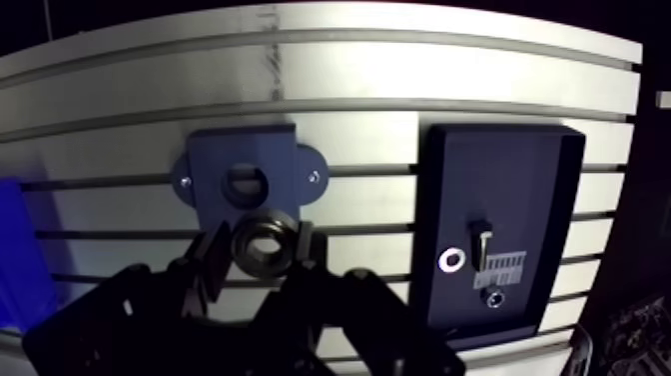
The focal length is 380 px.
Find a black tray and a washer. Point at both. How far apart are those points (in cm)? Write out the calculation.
Black tray: at (544, 170), depth ≈ 28.6 cm
Washer: at (451, 261), depth ≈ 31.3 cm
Gap across the image ≈ 10.9 cm
Depth gap = 31.3 − 28.6 = 2.7 cm
Straight-line distance = √(gap across the image² + depth gap²) = √(10.9² + 2.7²) = 11.2 cm
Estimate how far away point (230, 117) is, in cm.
26.4
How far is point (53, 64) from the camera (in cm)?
23.5
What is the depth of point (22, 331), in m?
0.251
